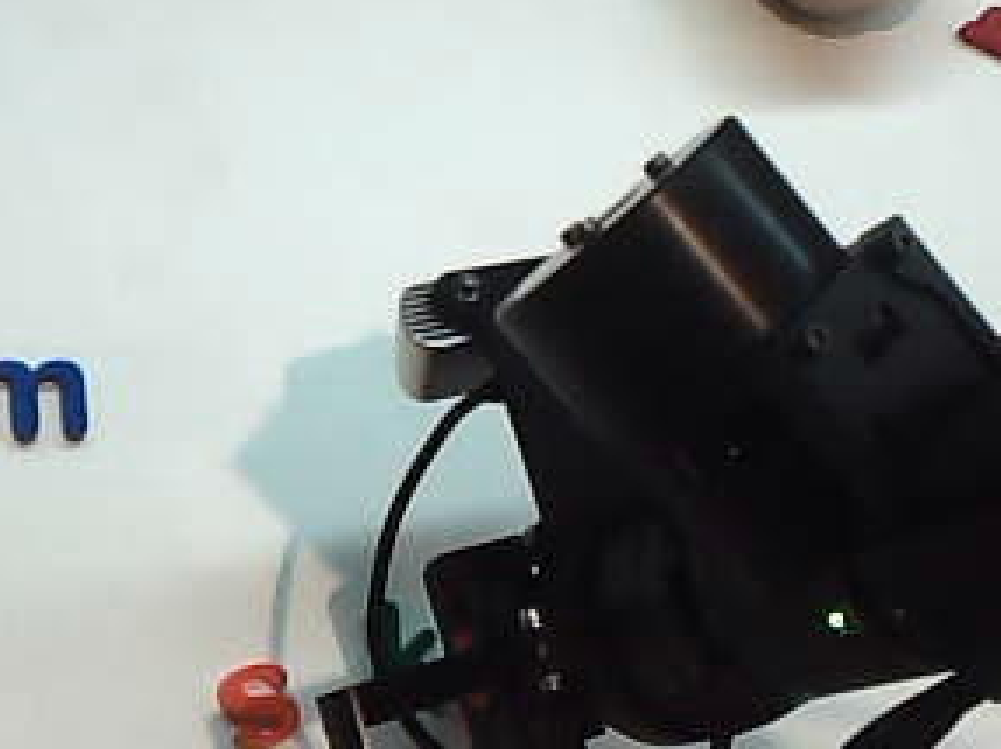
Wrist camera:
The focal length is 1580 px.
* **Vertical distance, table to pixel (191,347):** 0.00m
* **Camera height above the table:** 0.45m
